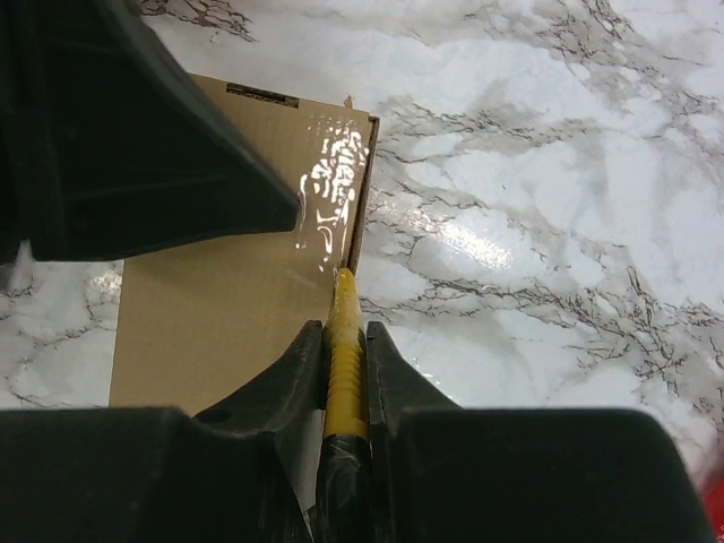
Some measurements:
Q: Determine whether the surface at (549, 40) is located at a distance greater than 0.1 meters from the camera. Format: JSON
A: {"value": true}
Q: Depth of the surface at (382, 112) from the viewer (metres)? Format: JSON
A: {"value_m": 0.242}
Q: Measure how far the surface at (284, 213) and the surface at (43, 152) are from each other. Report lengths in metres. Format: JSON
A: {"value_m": 0.079}
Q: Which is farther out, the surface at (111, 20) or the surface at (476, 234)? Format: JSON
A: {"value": "surface at (476, 234)"}
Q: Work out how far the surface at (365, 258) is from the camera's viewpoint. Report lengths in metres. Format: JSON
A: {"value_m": 0.254}
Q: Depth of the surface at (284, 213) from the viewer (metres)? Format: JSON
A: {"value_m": 0.170}
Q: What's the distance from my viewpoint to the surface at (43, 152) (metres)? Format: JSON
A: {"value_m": 0.108}
